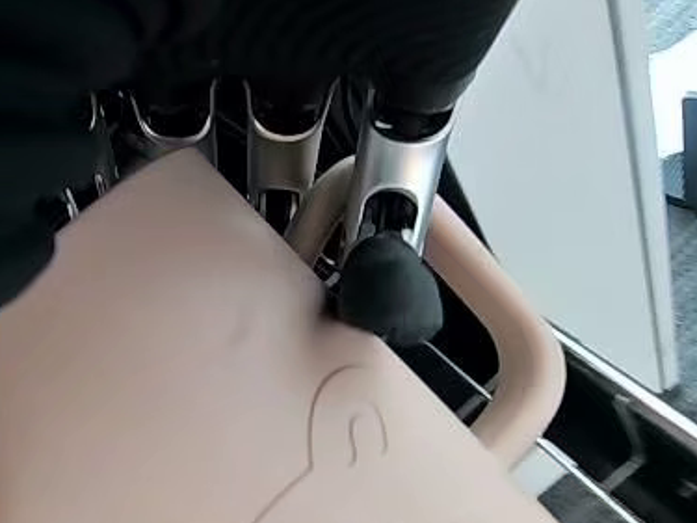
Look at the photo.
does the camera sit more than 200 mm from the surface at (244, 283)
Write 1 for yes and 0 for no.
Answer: 0
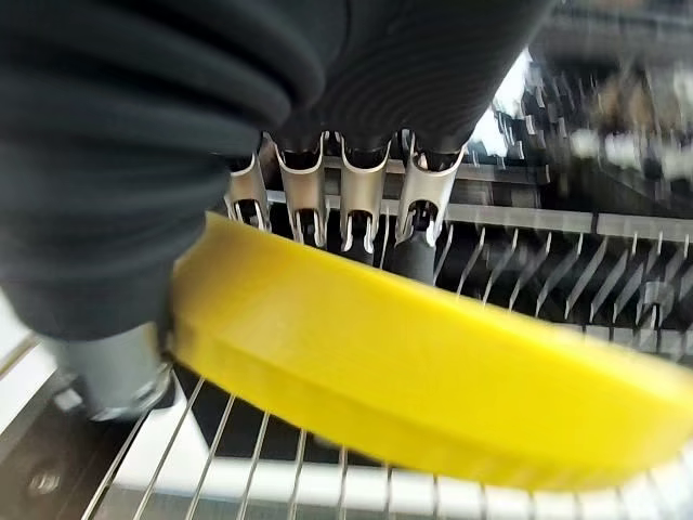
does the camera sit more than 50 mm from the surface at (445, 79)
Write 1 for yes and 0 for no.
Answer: 1
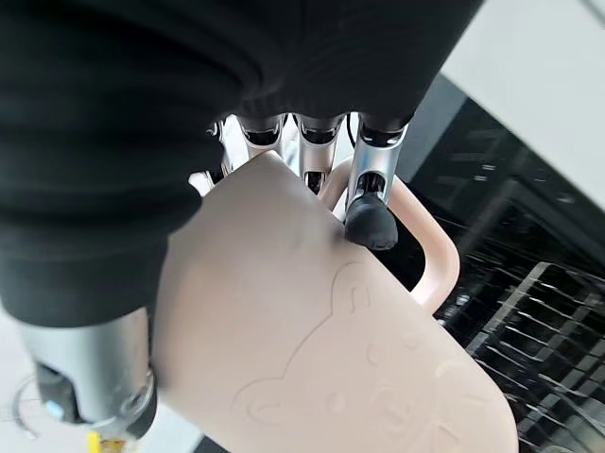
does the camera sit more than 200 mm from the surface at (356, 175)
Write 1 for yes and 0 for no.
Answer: 0
